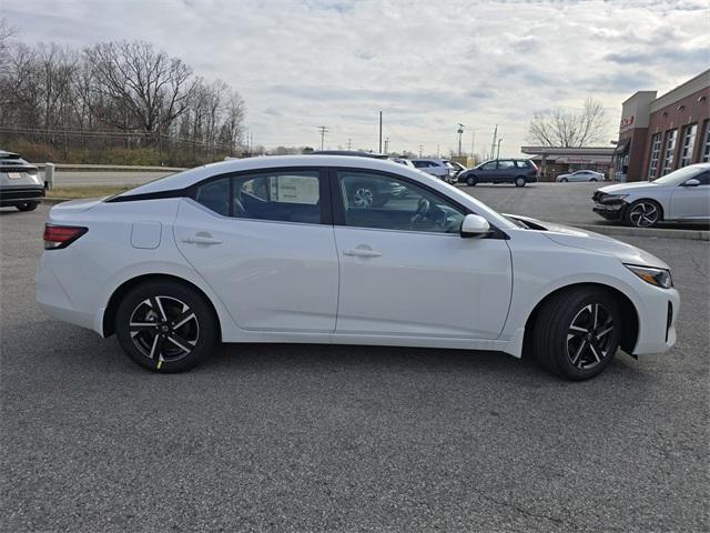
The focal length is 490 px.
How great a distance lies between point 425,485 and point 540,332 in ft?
5.23

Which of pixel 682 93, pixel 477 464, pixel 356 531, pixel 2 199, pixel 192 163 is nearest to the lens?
pixel 356 531

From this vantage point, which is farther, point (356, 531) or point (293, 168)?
point (293, 168)

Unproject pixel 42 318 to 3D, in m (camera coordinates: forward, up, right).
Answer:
(4.72, -0.50, -3.01)

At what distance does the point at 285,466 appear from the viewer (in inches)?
99.6

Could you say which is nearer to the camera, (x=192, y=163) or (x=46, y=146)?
(x=46, y=146)

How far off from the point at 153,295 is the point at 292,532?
2062mm

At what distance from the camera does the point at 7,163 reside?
38.1 feet

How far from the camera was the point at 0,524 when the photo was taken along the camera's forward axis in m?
2.10

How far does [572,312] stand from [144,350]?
121 inches

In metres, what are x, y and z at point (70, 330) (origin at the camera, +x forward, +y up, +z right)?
(4.45, -0.58, -2.58)

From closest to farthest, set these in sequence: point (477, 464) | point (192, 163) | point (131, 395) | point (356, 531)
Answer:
point (356, 531) < point (477, 464) < point (131, 395) < point (192, 163)

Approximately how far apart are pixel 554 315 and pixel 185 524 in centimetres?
263

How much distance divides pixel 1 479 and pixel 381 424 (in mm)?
1960

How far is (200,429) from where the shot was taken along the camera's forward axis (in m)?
2.86

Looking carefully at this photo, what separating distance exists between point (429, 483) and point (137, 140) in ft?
211

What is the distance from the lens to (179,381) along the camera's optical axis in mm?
3467

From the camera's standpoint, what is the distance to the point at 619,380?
3600 mm

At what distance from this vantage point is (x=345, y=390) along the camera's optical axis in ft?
11.1

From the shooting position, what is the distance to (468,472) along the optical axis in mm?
2514

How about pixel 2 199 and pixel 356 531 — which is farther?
pixel 2 199

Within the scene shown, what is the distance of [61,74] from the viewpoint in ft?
187

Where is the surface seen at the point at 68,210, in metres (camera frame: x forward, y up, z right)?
(3.74, 0.43, -2.19)
